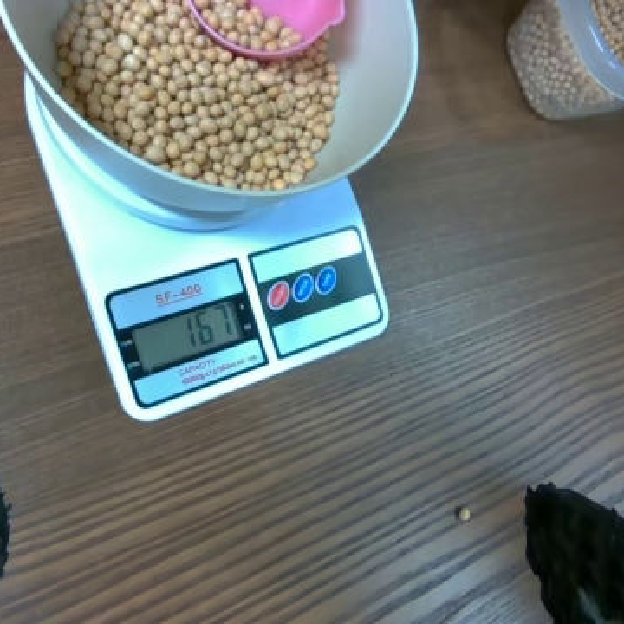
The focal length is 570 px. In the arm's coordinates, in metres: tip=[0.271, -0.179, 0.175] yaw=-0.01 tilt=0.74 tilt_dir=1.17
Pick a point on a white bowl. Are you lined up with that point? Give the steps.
White bowl: pixel (373, 44)
Going straight down, the gripper lands at: (147, 463)
Offset right in the image: about 0.083 m
Offset up in the image: about 0.194 m
Image right, in the arm's axes = (cos(yaw), sin(yaw)) = (cos(-0.01), sin(-0.01)) = (1.000, -0.010)
Image up, in the arm's axes = (-sin(yaw), cos(yaw)) = (0.010, 1.000)
Move = offset right * image right + offset up * image up = 0.083 * (1.000, -0.010) + 0.194 * (0.010, 1.000) = (0.085, 0.193) m
Goal = tip + move = (0.271, -0.179) + (0.085, 0.193) = (0.356, 0.014) m
Length of the move = sqrt(0.085^2 + 0.193^2) = 0.211 m
Lined up (within 0.02 m)? 0.211 >= 0.02, so no
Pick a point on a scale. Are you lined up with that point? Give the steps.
Scale: pixel (234, 293)
Going straight down, the gripper lands at: (147, 463)
Offset right in the image: about 0.035 m
Offset up in the image: about 0.082 m
Image right, in the arm's axes = (cos(yaw), sin(yaw)) = (cos(-0.01), sin(-0.01)) = (1.000, -0.010)
Image up, in the arm's axes = (-sin(yaw), cos(yaw)) = (0.010, 1.000)
Move = offset right * image right + offset up * image up = 0.035 * (1.000, -0.010) + 0.082 * (0.010, 1.000) = (0.036, 0.082) m
Goal = tip + move = (0.271, -0.179) + (0.036, 0.082) = (0.307, -0.097) m
Length of the move = sqrt(0.036^2 + 0.082^2) = 0.090 m
Lined up (within 0.02 m)? 0.090 >= 0.02, so no
